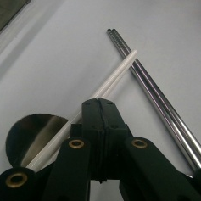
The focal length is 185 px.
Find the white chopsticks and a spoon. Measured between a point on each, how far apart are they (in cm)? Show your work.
White chopsticks: at (112, 76), depth ≈ 13.5 cm
Spoon: at (30, 131), depth ≈ 9.7 cm
Gap across the image ≈ 6.0 cm
Depth gap = 13.5 − 9.7 = 3.8 cm
Total distance = √(gap across the image² + depth gap²) = √(6.0² + 3.8²) = 7.1 cm
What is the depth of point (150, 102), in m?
0.12
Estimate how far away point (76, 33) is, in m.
0.16
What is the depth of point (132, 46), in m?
0.15
